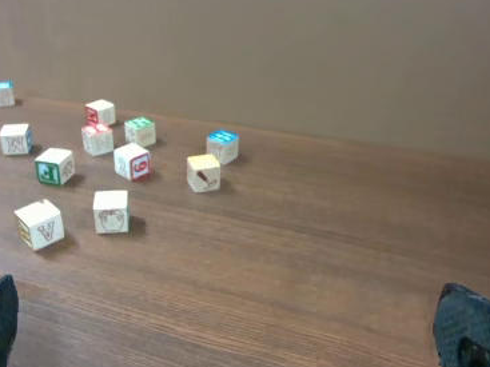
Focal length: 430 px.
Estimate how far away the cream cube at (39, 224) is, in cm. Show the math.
Actual size: about 3.9 cm
Edges: (19, 233), (61, 216)
Size in the image = sqrt((61 - 19)^2 + (233 - 216)^2) = 45 px
Depth = focal length * actual size / size in the image = 430 * 3.9 / 45 = 37.3 cm
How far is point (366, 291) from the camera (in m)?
0.35
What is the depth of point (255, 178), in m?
0.51
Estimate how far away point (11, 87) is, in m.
0.69
